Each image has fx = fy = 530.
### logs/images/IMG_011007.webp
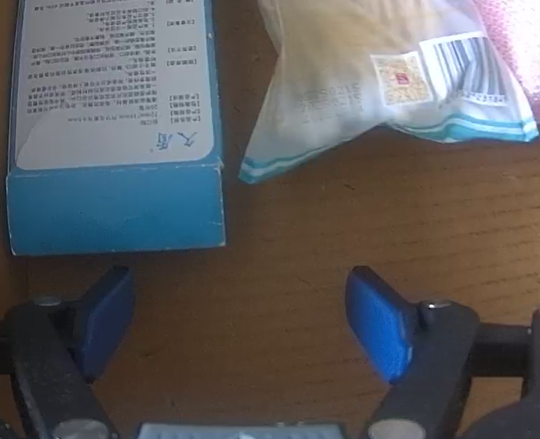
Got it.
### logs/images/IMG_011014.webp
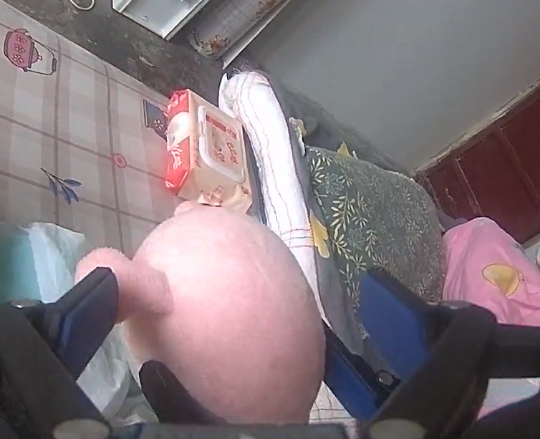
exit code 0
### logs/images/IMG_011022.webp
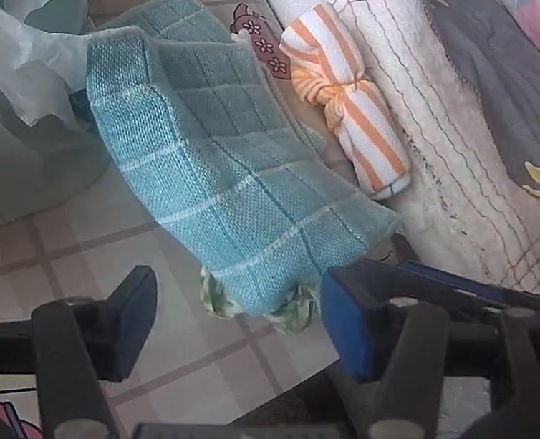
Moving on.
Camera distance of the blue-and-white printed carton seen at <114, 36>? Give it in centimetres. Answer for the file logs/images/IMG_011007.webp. 17.0
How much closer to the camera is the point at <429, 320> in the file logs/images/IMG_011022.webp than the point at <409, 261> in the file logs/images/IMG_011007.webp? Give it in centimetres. 9.2
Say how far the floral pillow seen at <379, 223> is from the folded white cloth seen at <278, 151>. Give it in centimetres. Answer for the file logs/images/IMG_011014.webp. 21.9
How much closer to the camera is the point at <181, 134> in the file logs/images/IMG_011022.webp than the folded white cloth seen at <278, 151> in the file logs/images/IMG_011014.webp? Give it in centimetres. 52.9
